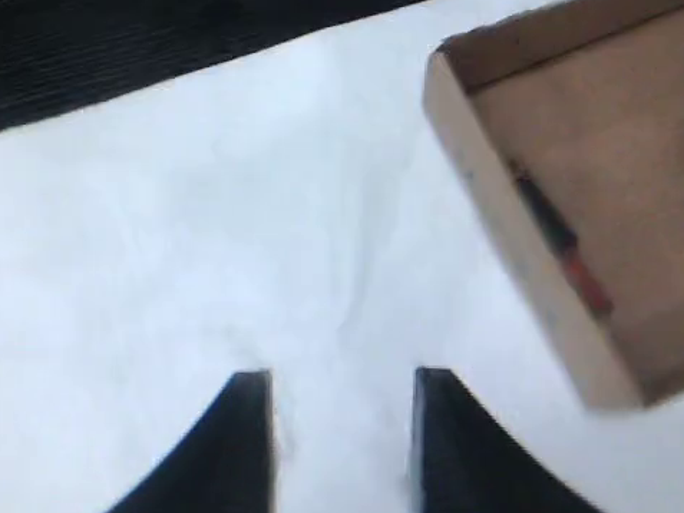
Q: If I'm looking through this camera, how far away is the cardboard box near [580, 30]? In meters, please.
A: 0.327 meters
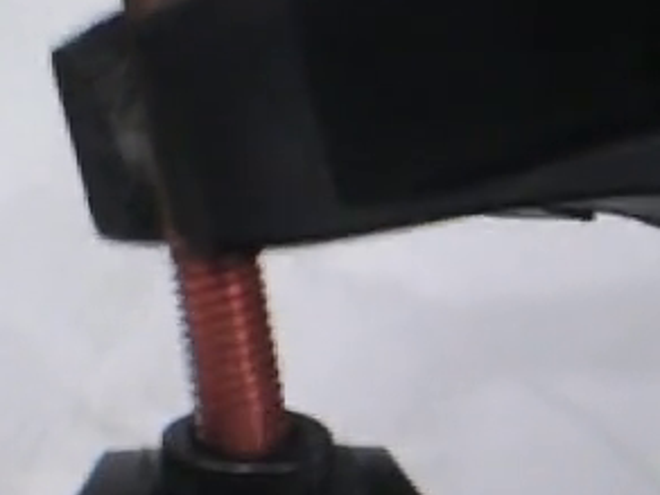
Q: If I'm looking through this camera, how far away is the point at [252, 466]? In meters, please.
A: 0.099 meters
